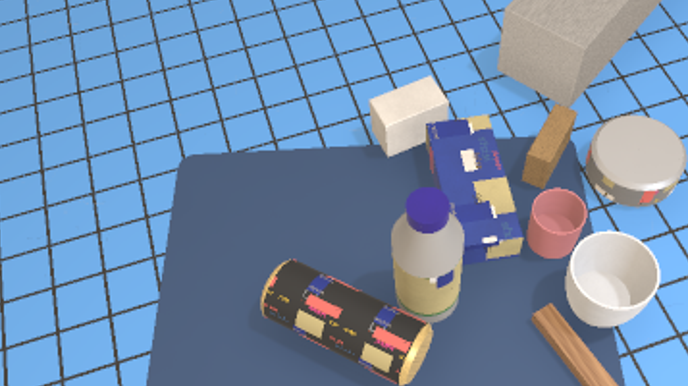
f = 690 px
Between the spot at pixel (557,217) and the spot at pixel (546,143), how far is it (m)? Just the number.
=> 0.066
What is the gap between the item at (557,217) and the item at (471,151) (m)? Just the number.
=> 0.011
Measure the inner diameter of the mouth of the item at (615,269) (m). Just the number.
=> 0.064
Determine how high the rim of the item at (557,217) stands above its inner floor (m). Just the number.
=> 0.037
